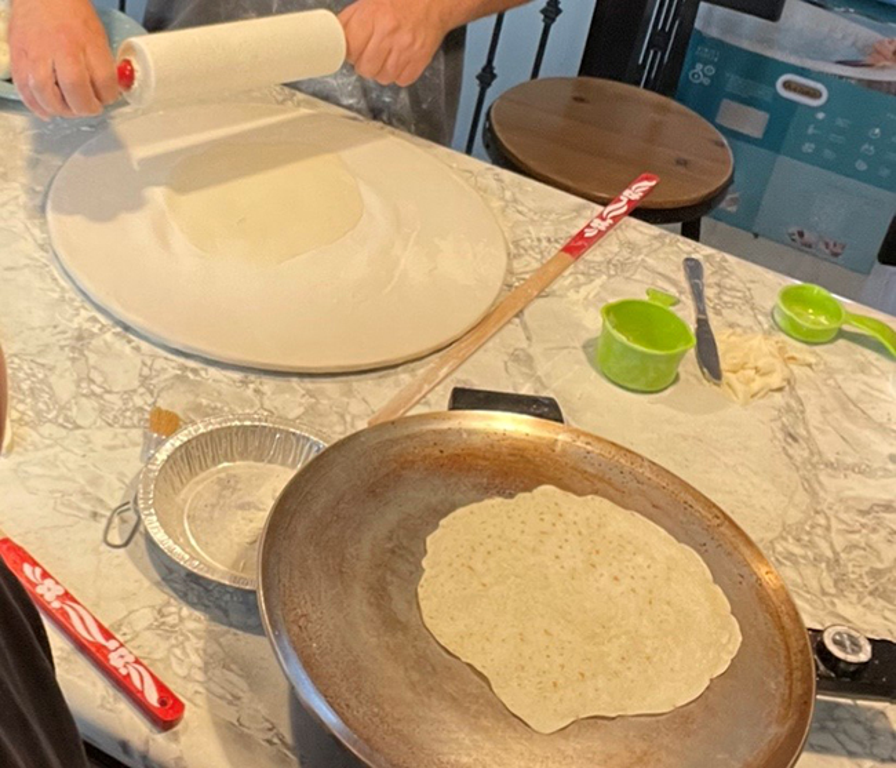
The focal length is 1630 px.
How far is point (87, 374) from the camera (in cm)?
139.2
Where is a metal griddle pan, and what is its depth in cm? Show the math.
Pixel: (433, 690)
Edges: (263, 545), (813, 681)
Span in the image = sqrt((813 - 263)^2 + (681 - 545)^2) = 567 px
Physical span ≈ 41.1 cm
Distance = focal length * physical span / span in the image = 1630 * 41.1 / 567 = 118.2 cm
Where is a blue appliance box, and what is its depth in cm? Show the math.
Pixel: (798, 150)
Edges: (694, 35), (881, 241)
Span in the image = sqrt((881 - 694)^2 + (241 - 35)^2) = 278 px
Physical span ≈ 47.6 cm
Distance = focal length * physical span / span in the image = 1630 * 47.6 / 278 = 279.1 cm
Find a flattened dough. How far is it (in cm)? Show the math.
Pixel: (575, 608)
Edges: (423, 561), (732, 655)
Span in the image = sqrt((732 - 423)^2 + (655 - 561)^2) = 323 px
Physical span ≈ 24.0 cm
Distance = focal length * physical span / span in the image = 1630 * 24.0 / 323 = 121.1 cm
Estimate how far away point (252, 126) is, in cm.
174.0
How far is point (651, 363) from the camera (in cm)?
147.2
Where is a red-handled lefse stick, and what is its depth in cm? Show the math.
Pixel: (517, 298)
Edges: (371, 425), (658, 177)
Span in the image = sqrt((658 - 371)^2 + (425 - 177)^2) = 379 px
Physical span ≈ 36.6 cm
Distance = focal length * physical span / span in the image = 1630 * 36.6 / 379 = 157.4 cm
